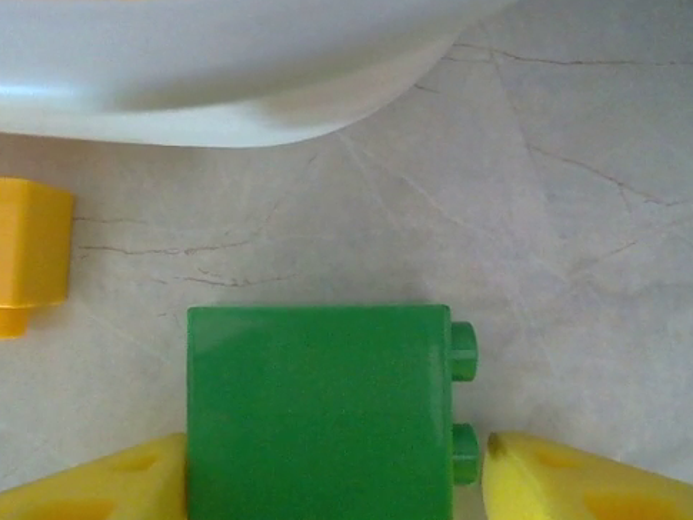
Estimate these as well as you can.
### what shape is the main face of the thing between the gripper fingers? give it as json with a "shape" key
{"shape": "rectangular"}

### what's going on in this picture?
a green toy brick sits between two yellow gripper fingers on a grey surface, with part of an orange-yellow brick at the left and a smooth white object at the top.

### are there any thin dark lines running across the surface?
yes, there are some thin dark crack-like lines on it.

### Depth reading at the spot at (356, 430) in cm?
approximately 7.9 cm

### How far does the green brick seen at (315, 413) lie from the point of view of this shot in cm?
approximately 7.9 cm

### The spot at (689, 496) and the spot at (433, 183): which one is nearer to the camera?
the spot at (689, 496)

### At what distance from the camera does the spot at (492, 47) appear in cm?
approximately 9.8 cm

